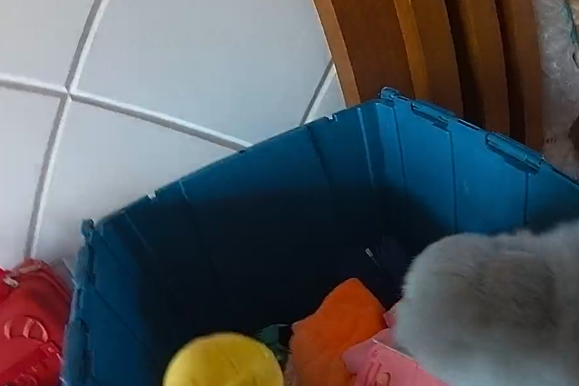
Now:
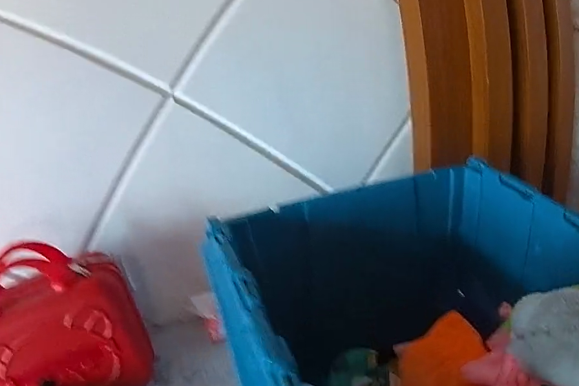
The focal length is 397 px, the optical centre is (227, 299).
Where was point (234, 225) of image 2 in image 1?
[112, 220]
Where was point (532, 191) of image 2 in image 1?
[448, 117]
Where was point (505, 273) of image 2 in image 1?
[438, 218]
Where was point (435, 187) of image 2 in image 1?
[341, 131]
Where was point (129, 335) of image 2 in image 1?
hidden
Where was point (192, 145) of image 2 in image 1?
[101, 138]
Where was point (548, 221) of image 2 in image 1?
[471, 150]
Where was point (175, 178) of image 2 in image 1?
[93, 173]
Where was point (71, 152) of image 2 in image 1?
out of view
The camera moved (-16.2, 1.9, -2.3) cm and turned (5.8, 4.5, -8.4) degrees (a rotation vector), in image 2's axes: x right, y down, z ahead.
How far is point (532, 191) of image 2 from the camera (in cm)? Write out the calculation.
In image 1: (448, 117)
Lens distortion: too large to triangulate
Estimated depth ≈ 36.1 cm
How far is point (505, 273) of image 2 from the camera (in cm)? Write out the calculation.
In image 1: (438, 218)
Lens distortion: too large to triangulate
Estimated depth ≈ 44.2 cm
